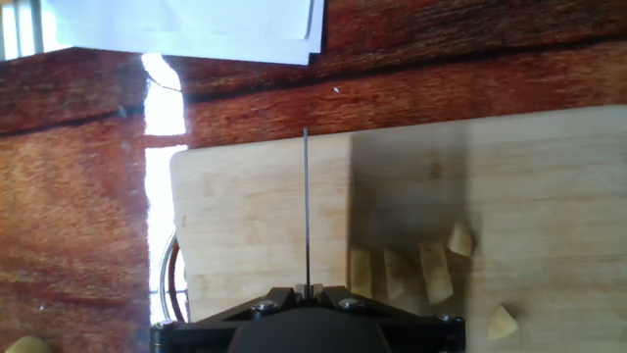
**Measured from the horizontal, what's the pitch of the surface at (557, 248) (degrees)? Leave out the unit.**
0

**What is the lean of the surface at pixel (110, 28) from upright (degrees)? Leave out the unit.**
89

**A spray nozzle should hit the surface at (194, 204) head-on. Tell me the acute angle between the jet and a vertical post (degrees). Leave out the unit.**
4

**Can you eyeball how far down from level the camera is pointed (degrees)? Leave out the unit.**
77

